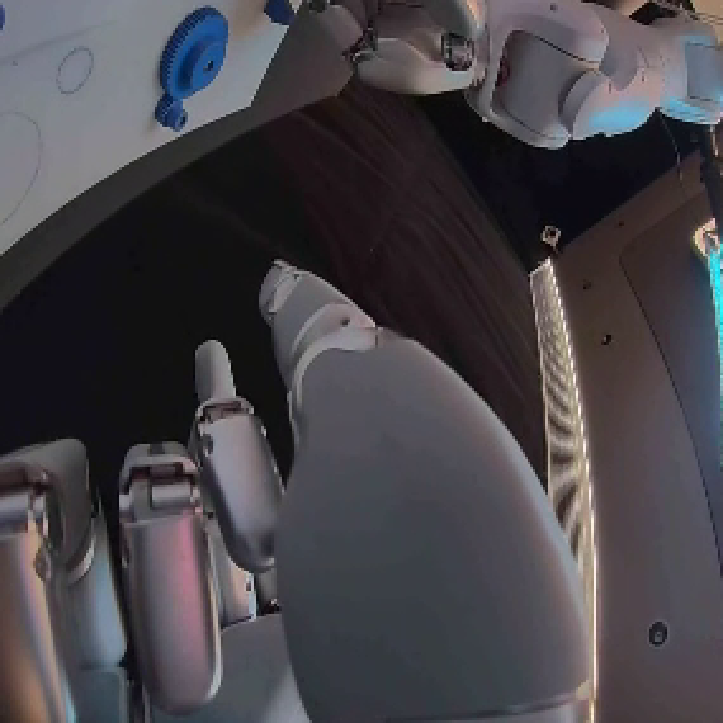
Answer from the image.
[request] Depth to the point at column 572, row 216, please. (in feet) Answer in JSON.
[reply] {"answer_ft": 8.2}
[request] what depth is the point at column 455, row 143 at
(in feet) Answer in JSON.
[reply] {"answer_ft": 7.9}
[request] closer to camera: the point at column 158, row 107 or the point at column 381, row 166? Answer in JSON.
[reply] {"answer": "point at column 158, row 107"}
